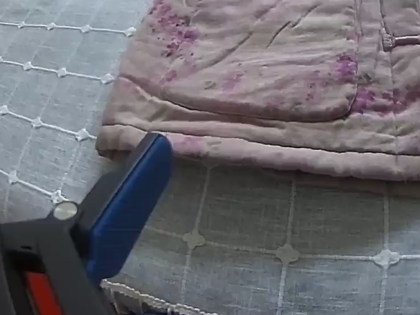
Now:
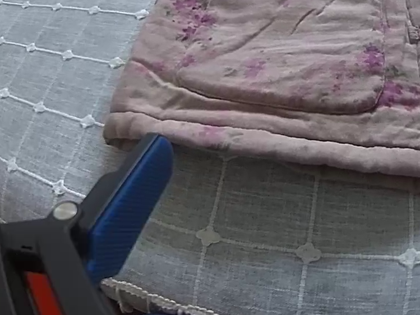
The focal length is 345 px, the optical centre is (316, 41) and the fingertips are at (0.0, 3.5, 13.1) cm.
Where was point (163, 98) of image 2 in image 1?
[149, 111]
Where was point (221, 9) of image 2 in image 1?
[203, 25]
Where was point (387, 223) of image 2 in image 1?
[362, 225]
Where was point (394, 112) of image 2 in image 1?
[366, 118]
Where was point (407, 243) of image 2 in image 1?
[382, 244]
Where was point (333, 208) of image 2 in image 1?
[309, 211]
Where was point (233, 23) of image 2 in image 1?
[213, 38]
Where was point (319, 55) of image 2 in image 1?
[294, 66]
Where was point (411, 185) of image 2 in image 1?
[385, 188]
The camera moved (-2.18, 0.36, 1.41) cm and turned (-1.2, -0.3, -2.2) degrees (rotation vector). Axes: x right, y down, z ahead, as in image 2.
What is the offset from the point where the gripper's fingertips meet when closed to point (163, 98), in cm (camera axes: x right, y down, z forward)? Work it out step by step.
Same point in image 1: (149, 111)
Lens distortion: too large to triangulate
Estimated depth ~ 26.2 cm
Right of the camera ~ -12.7 cm
Down from the camera ~ 4.7 cm
Offset = (right, down, depth) - fingertips = (-12.7, 4.7, 26.2) - (0.0, 3.5, 13.1) = (-12.7, 1.2, 13.1) cm
Between the fingers? no
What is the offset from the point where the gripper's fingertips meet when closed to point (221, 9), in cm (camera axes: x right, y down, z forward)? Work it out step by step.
Same point in image 1: (203, 25)
Lens distortion: too large to triangulate
Estimated depth ~ 33.8 cm
Right of the camera ~ -9.6 cm
Down from the camera ~ -3.2 cm
Offset = (right, down, depth) - fingertips = (-9.6, -3.2, 33.8) - (0.0, 3.5, 13.1) = (-9.6, -6.7, 20.7) cm
Between the fingers? no
